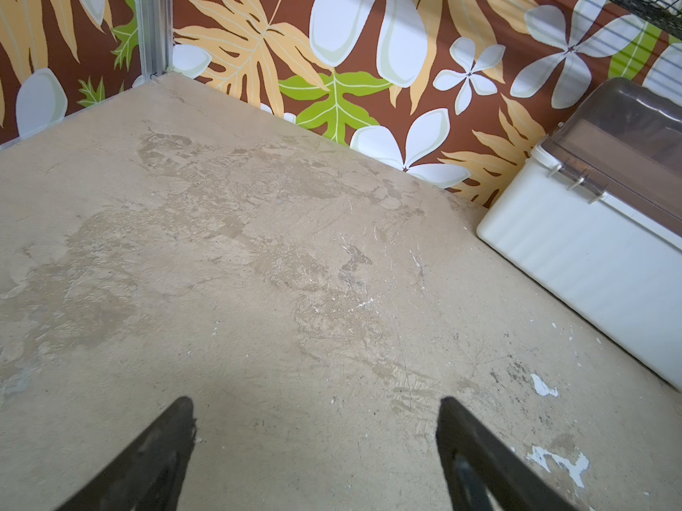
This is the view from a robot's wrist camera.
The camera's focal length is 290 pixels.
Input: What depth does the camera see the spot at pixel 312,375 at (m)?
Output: 0.222
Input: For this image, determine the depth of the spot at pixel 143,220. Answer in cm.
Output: 24.8
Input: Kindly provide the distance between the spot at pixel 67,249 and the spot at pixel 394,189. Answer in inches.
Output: 16.1
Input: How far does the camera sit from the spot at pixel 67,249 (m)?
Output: 0.205
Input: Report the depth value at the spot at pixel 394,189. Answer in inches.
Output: 18.5
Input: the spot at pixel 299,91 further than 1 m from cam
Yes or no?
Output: no
